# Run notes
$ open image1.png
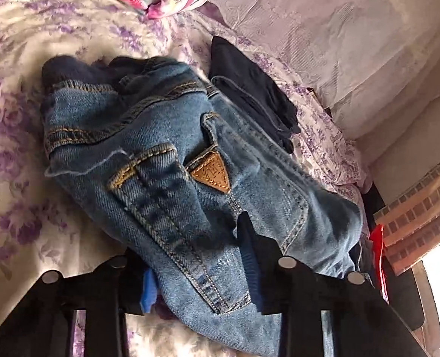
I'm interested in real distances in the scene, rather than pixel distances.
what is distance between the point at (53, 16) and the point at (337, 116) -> 0.923m.
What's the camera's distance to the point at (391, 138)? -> 0.909m.
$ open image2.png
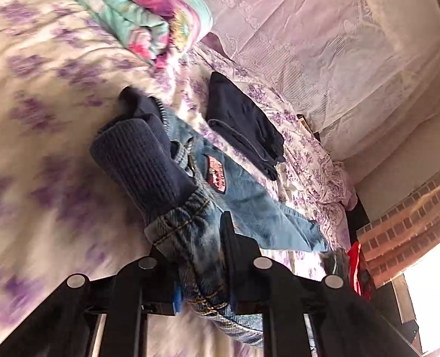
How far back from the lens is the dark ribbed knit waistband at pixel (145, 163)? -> 0.117m.
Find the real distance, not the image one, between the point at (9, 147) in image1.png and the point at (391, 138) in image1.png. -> 1.273m.
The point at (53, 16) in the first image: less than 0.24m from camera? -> Yes.
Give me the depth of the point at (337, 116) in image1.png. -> 0.811m.
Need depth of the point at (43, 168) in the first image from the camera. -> 0.083m.
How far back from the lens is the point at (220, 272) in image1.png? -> 0.104m.
